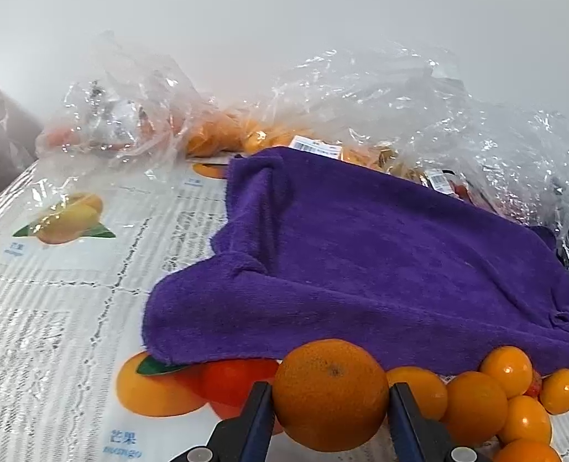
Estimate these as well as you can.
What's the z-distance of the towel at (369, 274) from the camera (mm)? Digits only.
238
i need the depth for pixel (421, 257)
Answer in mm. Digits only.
275
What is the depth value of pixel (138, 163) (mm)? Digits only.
289
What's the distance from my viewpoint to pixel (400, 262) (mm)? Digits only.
260
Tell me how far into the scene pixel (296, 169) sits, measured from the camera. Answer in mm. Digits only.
325
